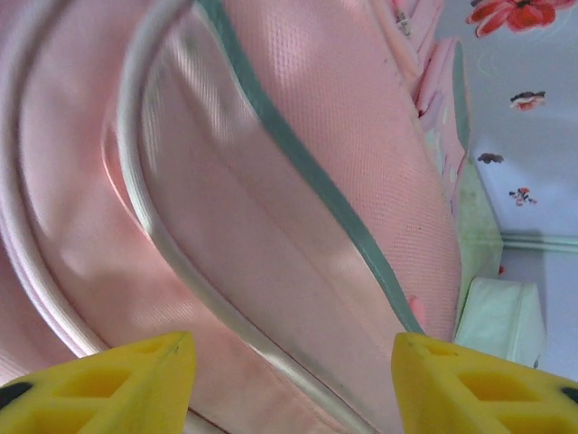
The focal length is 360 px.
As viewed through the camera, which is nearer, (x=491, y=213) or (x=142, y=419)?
(x=142, y=419)

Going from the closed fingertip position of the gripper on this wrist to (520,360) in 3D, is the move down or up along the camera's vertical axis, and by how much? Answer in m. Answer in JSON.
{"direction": "down", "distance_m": 0.196}

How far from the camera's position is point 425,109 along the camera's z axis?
248 millimetres

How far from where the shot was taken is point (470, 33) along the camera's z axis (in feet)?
1.51

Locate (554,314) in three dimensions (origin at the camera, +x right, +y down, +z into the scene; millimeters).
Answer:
(567, 208, 749)

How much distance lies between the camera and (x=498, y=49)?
466 mm

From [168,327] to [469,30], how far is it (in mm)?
519

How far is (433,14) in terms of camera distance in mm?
265

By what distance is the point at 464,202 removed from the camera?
0.62 metres

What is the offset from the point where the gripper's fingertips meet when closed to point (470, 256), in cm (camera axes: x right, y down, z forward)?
(33.0, 4.3, 55.1)

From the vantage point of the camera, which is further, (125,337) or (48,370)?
(125,337)

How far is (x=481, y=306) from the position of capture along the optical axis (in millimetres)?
606

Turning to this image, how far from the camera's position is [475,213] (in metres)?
0.67

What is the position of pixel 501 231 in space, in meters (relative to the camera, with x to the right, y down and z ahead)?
(0.512, 0.034, 0.848)

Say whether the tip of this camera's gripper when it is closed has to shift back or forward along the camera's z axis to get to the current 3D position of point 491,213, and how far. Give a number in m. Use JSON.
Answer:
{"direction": "forward", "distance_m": 0.661}

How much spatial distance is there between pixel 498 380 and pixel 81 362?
0.278ft

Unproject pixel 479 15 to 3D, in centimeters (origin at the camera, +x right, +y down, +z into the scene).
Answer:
(23.7, -25.0, 43.8)

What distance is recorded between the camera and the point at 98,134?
10.6 centimetres

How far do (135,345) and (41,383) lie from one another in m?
0.02

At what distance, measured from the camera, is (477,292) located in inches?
24.74

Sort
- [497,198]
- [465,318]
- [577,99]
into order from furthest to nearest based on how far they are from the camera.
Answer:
[497,198]
[465,318]
[577,99]

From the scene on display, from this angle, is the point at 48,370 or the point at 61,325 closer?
the point at 48,370

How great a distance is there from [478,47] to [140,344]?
1.810ft

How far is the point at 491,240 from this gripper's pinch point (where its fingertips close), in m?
0.80

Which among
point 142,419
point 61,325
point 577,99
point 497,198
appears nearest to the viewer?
point 142,419
